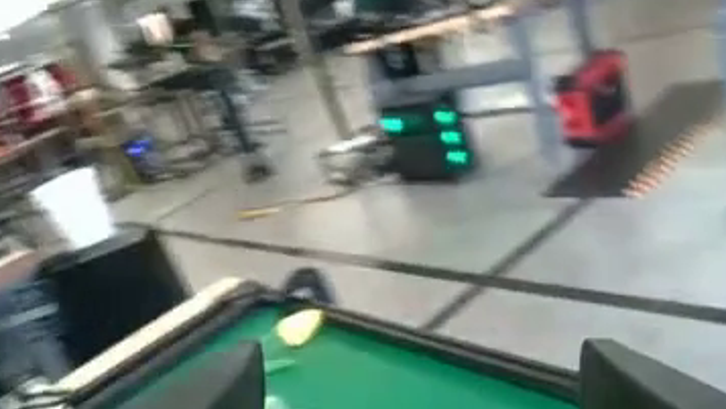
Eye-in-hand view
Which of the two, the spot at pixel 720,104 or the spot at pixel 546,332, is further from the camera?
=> That would be the spot at pixel 720,104.
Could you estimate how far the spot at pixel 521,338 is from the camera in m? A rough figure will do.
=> Somewhere near 2.2 metres.
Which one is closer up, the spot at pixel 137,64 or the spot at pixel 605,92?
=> The spot at pixel 605,92 is in front.
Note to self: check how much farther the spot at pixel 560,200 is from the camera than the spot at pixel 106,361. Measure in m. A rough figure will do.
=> About 2.1 metres further away.
